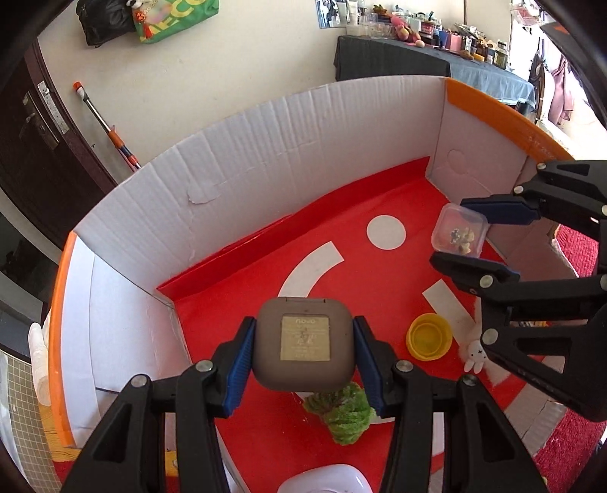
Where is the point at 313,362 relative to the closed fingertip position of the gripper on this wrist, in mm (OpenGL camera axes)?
(4, -8, 37)

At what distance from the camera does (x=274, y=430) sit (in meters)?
0.12

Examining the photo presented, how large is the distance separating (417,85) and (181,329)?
0.830ft

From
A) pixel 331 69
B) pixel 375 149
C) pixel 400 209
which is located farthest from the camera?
pixel 331 69

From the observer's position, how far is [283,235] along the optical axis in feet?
0.56

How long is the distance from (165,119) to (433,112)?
111.5 cm

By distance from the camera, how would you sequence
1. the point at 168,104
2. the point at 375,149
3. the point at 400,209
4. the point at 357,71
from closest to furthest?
the point at 375,149 → the point at 400,209 → the point at 168,104 → the point at 357,71

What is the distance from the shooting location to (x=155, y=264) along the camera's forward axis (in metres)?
0.13

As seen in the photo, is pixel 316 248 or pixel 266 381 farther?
pixel 316 248

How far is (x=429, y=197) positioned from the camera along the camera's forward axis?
183 millimetres

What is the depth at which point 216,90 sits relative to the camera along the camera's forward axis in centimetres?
78.9

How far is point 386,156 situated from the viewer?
0.520ft

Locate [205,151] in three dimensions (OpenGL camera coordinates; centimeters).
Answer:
(-5.2, 5.8, -10.4)

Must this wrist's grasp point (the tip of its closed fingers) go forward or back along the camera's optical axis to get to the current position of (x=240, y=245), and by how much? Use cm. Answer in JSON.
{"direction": "forward", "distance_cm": 2.7}

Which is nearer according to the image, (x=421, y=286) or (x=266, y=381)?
(x=266, y=381)

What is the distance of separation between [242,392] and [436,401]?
0.243 feet

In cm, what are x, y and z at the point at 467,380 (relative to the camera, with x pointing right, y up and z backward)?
(5.9, -4.2, -6.1)

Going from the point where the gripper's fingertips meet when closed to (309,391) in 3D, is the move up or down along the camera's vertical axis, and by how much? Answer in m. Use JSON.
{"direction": "down", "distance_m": 0.022}

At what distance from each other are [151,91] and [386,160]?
42.60 inches

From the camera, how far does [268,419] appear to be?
4.78 inches

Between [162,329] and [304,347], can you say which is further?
[162,329]

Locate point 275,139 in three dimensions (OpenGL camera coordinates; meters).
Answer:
(-0.016, 0.070, -0.118)

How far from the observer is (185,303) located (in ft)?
0.55

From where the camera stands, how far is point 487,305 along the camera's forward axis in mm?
77

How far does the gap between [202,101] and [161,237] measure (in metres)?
1.07

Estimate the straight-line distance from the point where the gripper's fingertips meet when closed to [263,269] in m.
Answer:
0.06
